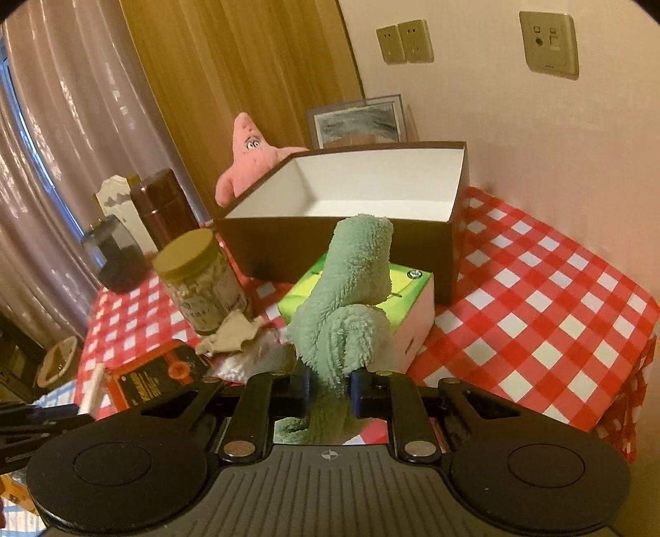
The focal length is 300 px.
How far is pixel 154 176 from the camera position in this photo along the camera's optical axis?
0.563 metres

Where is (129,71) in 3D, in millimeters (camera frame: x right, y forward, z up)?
(-948, 966, 1021)

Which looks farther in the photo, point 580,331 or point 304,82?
point 304,82

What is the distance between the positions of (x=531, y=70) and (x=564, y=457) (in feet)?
1.548

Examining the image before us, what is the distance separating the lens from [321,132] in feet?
2.132

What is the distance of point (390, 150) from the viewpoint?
0.488 m

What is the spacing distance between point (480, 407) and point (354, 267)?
69 mm

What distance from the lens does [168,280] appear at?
1.155 feet

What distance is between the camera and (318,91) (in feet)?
2.235

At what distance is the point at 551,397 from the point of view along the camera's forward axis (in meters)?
0.227

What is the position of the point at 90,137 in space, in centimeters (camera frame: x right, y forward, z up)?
(-117.1, 104.8, 73.2)

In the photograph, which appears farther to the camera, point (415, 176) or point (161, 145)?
point (161, 145)

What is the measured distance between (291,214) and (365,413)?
552mm

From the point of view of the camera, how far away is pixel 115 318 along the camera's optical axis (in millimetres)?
540

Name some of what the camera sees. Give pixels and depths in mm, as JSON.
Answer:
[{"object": "red-and-white checked tablecloth", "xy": [536, 298], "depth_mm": 317}, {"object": "mint-green terry cloth", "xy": [351, 289], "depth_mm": 117}, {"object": "brown box", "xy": [288, 247], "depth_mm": 406}, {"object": "pink starfish plush", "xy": [247, 161], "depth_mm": 601}, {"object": "green tissue pack", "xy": [408, 289], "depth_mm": 275}]

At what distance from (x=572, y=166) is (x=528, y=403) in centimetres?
32.6

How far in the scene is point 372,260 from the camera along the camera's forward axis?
0.400 ft

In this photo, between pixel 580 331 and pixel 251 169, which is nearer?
pixel 580 331
